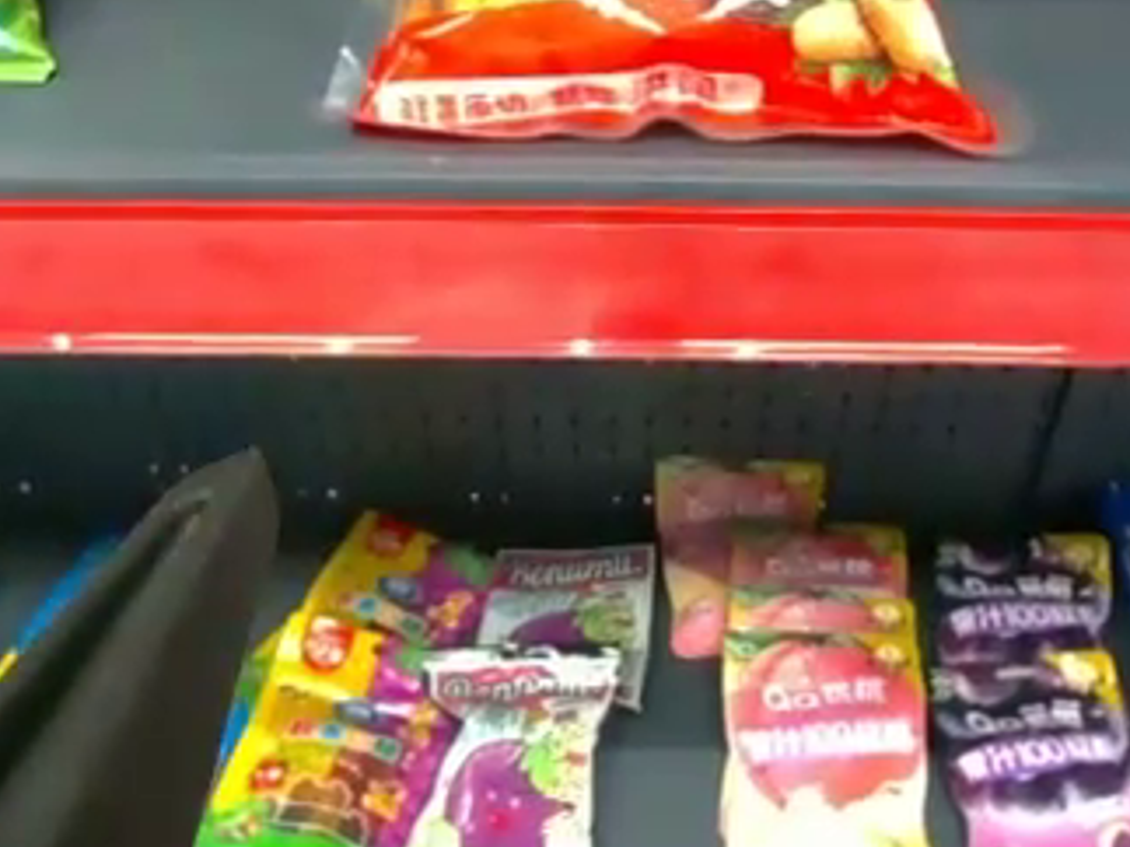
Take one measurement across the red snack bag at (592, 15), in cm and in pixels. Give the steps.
Actual size ≈ 15.5 cm
Edges: (385, 10), (941, 26)
Size in pixels = sqrt((941 - 385)^2 + (26 - 10)^2) = 556 px
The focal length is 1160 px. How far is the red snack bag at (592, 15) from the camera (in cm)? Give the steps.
Distance = focal length * actual size / size in pixels = 1160 * 15.5 / 556 = 32.3 cm
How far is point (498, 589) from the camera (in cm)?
74.1
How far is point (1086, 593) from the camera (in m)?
0.721
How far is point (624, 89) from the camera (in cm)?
31.6
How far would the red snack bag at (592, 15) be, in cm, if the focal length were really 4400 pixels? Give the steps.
Distance = focal length * actual size / size in pixels = 4400 * 15.5 / 556 = 122.7 cm
